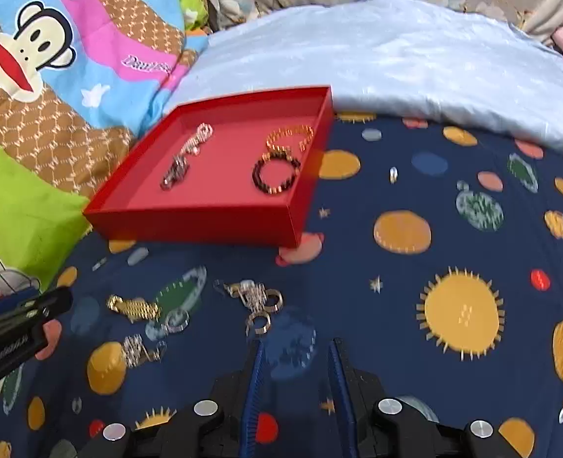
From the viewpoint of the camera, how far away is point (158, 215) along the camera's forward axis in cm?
25.7

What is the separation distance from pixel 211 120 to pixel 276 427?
418 millimetres

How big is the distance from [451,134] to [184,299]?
36.3 cm

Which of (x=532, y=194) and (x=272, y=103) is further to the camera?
(x=272, y=103)

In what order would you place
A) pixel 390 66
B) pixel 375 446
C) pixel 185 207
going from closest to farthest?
pixel 375 446 < pixel 185 207 < pixel 390 66

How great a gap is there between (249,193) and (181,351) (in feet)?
0.562

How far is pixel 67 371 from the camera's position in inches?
8.26

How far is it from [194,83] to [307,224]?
16.00 inches

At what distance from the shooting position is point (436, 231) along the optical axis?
0.239m

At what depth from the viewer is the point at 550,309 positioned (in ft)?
0.547

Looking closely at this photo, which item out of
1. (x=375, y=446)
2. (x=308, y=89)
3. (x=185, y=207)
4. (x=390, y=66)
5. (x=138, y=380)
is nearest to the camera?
(x=375, y=446)

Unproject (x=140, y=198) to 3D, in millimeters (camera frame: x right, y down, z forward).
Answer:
(-180, -44, 361)

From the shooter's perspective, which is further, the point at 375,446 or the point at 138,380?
the point at 138,380

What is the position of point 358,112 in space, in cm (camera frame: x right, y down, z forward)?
(10.2, -16.3, 38.9)

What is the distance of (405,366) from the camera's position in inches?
6.71

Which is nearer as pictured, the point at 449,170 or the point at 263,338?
the point at 263,338

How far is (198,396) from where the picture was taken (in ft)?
0.599

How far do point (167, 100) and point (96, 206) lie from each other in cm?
26.3

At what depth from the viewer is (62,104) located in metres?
0.377

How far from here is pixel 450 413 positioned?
14.2 cm

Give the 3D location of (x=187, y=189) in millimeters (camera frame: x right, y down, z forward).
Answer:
(-111, -49, 348)

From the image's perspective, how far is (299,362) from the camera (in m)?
0.188

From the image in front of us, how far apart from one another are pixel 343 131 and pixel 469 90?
218 millimetres
